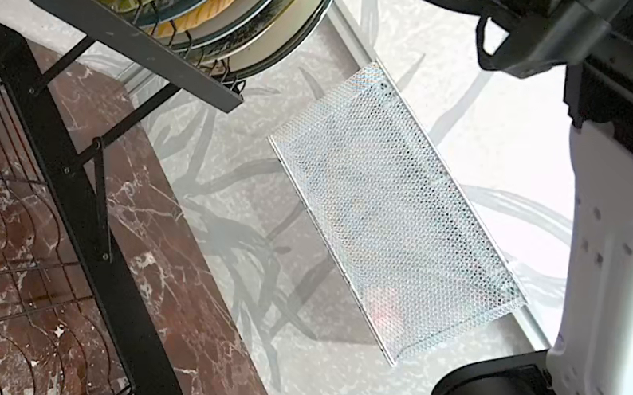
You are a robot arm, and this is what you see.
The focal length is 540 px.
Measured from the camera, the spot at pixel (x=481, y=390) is 38.8 centimeters away.
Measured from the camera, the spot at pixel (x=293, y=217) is 90.5 centimeters away.
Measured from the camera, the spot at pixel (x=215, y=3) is 34.4 centimeters away.
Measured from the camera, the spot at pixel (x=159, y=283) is 69.0 centimeters away.
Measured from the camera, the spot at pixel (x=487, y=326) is 83.5 centimeters away.
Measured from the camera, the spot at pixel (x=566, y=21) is 18.9 centimeters away.
